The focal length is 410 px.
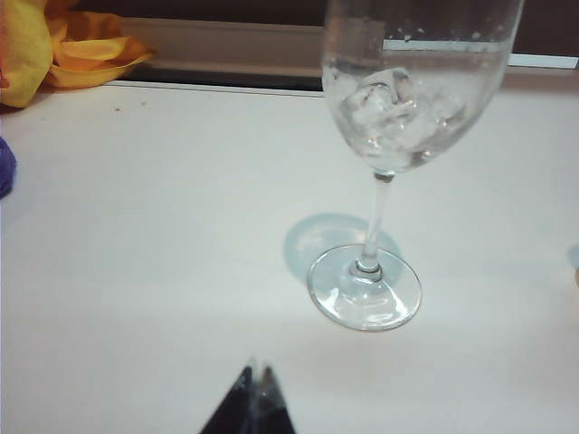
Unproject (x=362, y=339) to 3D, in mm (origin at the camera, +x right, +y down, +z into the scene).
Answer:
(38, 71, 239)

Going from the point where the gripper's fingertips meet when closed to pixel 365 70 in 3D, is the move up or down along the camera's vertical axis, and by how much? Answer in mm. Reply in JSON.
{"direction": "up", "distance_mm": 96}

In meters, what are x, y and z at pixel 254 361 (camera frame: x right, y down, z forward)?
(-0.023, 0.079, 0.226)

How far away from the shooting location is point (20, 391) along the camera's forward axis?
208 mm

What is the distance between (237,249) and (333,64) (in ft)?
0.53

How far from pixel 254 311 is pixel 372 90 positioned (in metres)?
0.15

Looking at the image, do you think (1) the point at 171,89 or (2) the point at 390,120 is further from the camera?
(1) the point at 171,89

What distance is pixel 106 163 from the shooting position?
14.91 inches

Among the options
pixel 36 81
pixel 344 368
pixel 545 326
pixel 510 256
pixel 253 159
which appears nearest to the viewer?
pixel 344 368

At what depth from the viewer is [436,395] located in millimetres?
213

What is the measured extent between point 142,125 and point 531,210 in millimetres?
383

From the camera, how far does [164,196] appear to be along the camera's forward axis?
34.2cm

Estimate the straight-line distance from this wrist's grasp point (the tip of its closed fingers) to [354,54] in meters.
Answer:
0.13

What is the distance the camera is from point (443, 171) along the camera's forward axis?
38.7 cm

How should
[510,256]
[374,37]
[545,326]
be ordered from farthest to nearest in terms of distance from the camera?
[510,256] → [545,326] → [374,37]

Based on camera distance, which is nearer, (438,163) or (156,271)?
(156,271)

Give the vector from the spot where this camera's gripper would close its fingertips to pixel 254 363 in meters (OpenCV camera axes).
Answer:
(-0.014, 0.042, 0.130)

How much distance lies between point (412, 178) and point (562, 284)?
0.15m

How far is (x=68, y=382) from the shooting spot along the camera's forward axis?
21.3 cm

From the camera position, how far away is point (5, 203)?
0.33m

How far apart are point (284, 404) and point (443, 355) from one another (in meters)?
0.09

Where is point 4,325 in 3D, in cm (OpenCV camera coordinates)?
(-17.0, 6.3, 23.9)

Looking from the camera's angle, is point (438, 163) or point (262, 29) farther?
point (262, 29)

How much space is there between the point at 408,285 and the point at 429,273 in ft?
0.07

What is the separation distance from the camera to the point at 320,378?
0.718ft

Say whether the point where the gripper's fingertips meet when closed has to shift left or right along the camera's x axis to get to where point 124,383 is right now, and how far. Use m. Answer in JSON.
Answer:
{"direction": "left", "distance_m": 0.080}

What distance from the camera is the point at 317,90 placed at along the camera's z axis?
1.735 ft
